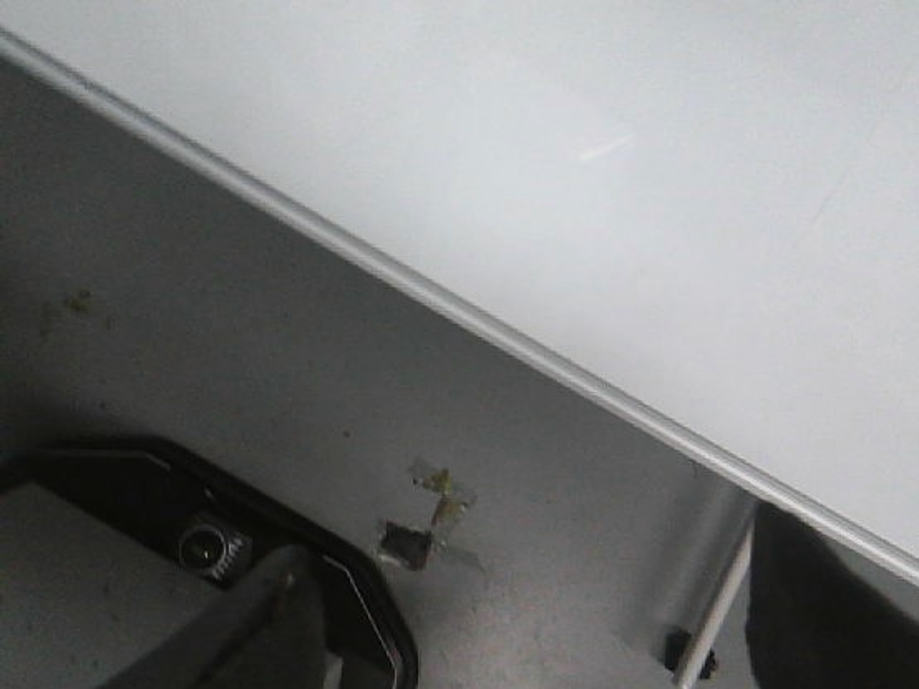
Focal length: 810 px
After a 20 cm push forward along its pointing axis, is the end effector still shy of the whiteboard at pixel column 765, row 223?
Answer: yes
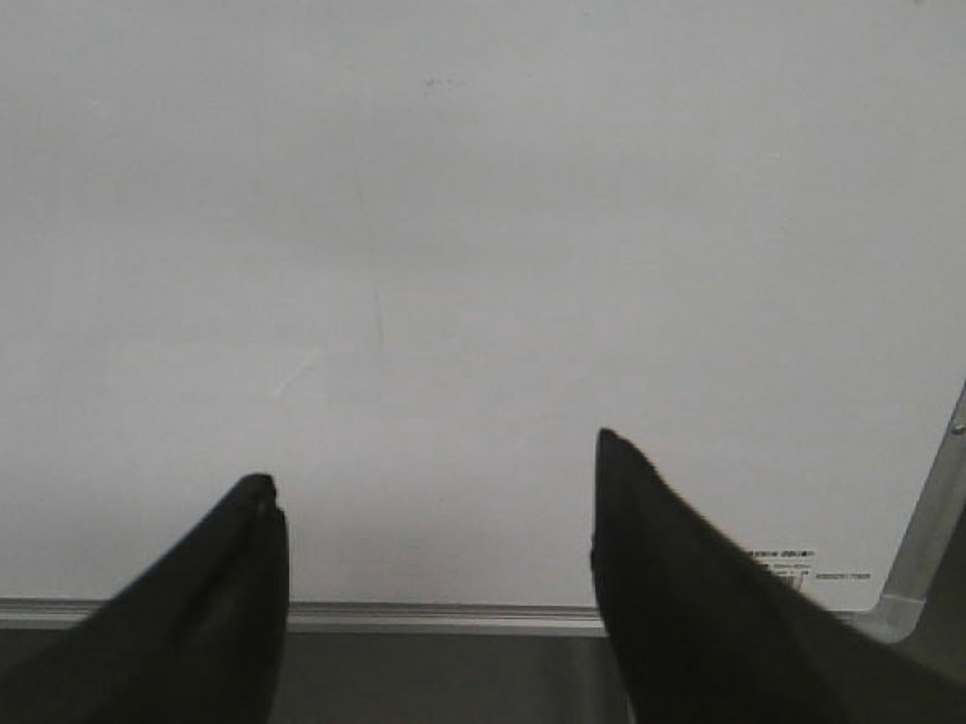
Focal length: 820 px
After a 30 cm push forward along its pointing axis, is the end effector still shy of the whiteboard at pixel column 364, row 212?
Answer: no
